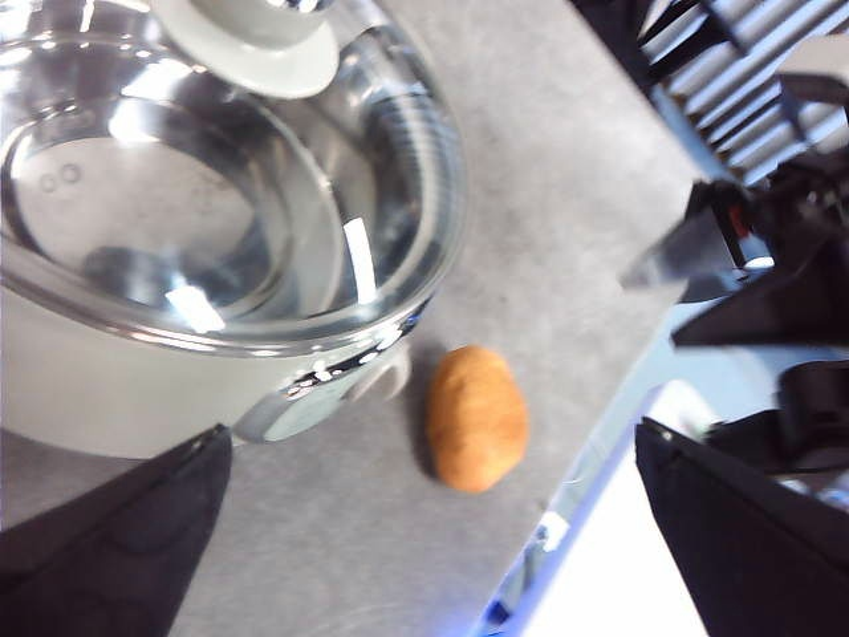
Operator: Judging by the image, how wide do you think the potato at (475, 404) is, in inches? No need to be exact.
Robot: about 3 in
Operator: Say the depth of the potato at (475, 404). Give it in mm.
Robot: about 374 mm
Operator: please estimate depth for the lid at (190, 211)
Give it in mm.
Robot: about 335 mm
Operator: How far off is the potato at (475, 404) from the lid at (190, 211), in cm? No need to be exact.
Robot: about 20 cm
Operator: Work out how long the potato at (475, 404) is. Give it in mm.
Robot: about 94 mm
